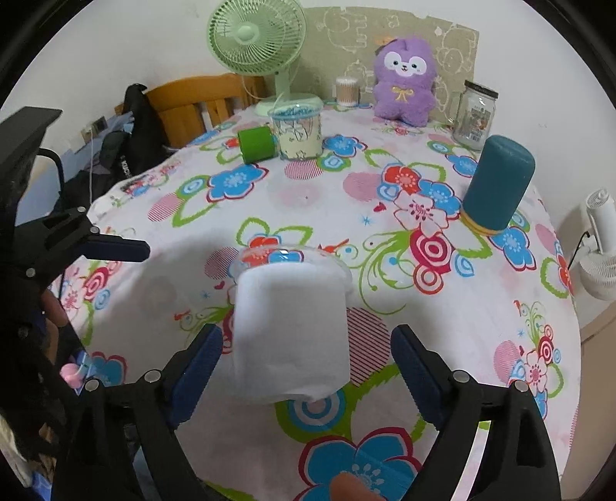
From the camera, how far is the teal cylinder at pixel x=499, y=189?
That's 170 mm.

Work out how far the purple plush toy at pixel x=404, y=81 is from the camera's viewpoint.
Its depth is about 346 mm.

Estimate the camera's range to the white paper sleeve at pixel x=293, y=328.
It's about 115 mm away.

